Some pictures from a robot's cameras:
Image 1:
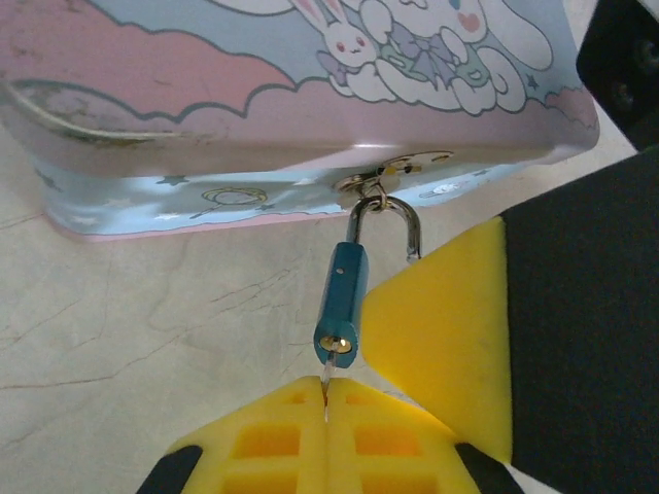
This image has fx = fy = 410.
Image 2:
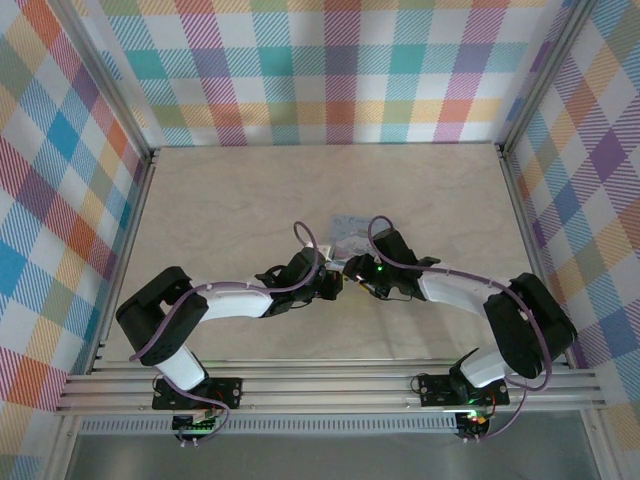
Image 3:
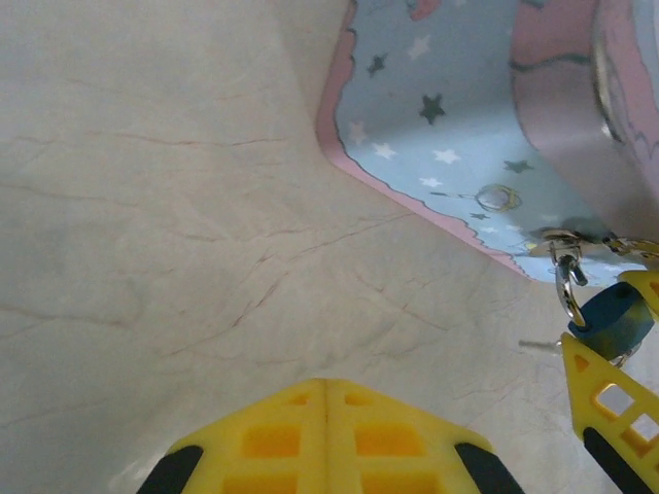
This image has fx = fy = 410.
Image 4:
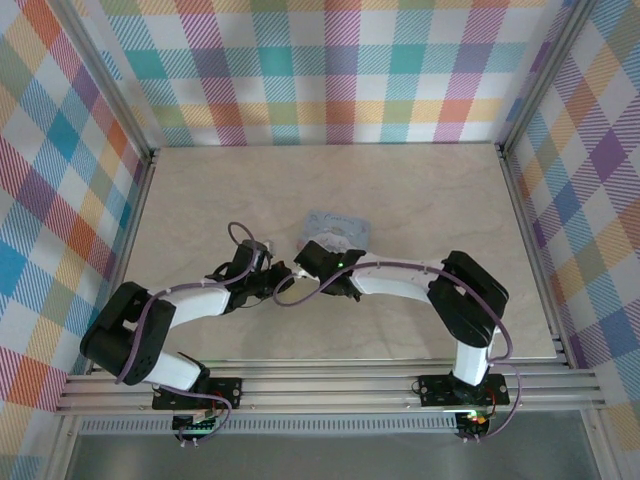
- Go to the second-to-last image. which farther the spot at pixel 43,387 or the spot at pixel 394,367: The spot at pixel 394,367.
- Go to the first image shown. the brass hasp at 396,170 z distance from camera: 0.108 m.
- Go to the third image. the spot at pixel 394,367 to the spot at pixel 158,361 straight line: 0.086 m.
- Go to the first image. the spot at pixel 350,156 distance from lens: 0.090 m.
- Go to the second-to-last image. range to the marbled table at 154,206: 0.093 m.
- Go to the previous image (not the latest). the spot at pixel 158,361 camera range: 0.095 m.
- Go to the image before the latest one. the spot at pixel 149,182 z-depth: 0.092 m.
